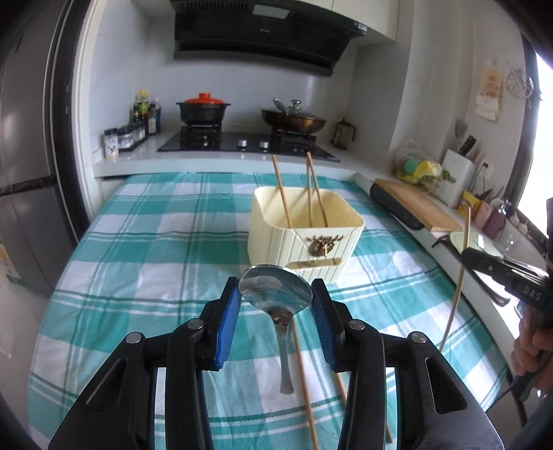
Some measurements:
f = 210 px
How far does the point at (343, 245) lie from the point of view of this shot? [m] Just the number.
0.311

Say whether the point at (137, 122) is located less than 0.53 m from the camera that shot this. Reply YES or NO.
NO

